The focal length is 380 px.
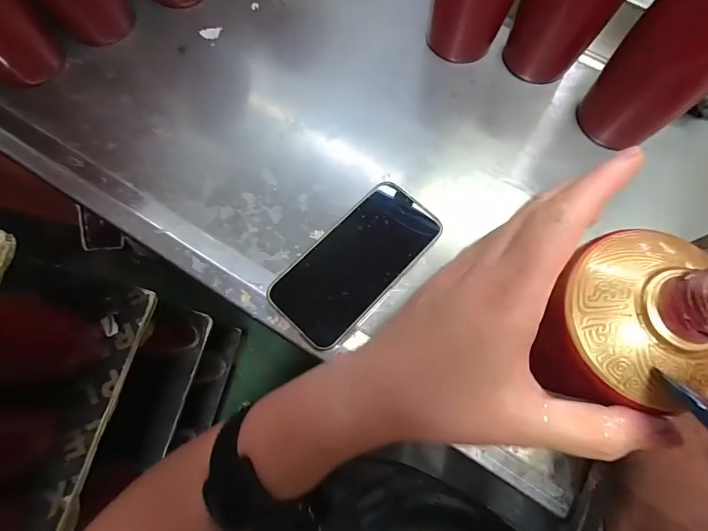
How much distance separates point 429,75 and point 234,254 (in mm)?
280

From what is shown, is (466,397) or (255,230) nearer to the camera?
(466,397)

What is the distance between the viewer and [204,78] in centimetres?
40.2

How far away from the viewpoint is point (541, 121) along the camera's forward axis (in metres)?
0.395

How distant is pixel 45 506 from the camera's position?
15.23 inches

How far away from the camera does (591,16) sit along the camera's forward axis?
0.342m

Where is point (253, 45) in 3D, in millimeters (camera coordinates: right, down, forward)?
(-109, -240, 415)

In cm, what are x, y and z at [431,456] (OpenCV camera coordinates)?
(8.1, 20.0, 39.7)

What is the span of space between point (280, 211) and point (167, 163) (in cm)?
12.3

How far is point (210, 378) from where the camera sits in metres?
0.759

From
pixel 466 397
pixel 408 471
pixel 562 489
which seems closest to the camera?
pixel 466 397

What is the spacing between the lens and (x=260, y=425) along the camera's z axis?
0.203 meters

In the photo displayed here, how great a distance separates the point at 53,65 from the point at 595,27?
1.763ft

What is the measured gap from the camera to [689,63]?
296mm

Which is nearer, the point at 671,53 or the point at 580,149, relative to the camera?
the point at 671,53

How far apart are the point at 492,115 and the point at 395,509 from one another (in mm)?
404

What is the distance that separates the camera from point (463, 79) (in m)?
0.408

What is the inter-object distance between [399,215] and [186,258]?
0.192 m

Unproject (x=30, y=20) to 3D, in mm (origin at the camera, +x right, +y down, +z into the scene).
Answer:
(-309, -235, 364)

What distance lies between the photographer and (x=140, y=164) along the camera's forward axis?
1.205 ft

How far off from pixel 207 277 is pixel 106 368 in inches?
8.46

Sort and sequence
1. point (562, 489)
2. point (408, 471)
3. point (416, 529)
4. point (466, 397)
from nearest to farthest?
point (466, 397), point (562, 489), point (416, 529), point (408, 471)

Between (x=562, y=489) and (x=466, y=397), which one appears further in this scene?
(x=562, y=489)
